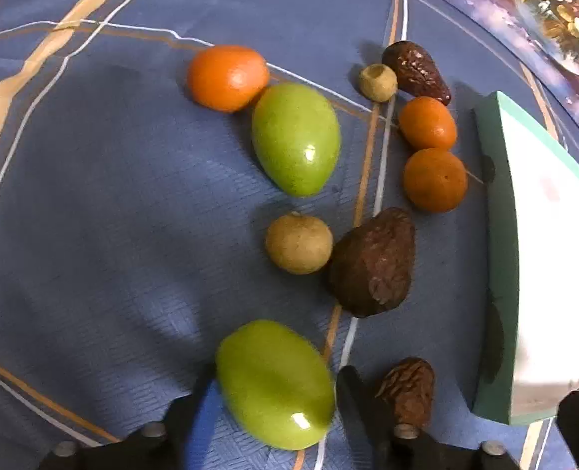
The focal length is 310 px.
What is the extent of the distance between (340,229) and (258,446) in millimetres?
102

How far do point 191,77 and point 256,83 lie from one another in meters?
0.029

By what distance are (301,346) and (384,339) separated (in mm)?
54

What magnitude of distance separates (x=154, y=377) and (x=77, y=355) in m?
0.035

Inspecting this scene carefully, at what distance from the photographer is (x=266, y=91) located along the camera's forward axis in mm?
122

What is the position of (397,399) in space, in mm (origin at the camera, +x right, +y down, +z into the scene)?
(44, 63, 103)

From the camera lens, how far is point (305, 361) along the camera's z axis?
0.091 meters

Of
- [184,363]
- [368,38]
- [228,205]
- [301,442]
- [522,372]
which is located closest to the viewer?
[301,442]

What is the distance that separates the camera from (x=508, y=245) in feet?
0.471

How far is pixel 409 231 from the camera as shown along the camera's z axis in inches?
4.93

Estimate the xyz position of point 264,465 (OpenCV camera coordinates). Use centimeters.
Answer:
(-1.0, 9.5, 10.1)

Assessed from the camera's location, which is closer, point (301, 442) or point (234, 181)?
point (301, 442)

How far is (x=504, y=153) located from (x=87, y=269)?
234 millimetres

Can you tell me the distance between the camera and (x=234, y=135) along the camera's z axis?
13.7 centimetres

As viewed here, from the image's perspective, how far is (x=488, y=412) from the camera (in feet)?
0.403

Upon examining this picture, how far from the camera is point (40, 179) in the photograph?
10.8 centimetres

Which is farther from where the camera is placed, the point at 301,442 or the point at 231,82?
the point at 231,82

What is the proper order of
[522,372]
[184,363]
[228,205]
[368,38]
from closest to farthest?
[184,363], [228,205], [522,372], [368,38]

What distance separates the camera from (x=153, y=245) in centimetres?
11.5

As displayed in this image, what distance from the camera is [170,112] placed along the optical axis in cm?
13.2

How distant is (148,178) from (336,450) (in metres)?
0.147

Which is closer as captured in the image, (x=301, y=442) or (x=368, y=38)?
(x=301, y=442)

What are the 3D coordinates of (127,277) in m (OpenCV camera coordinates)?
(-0.065, 0.015, 0.109)
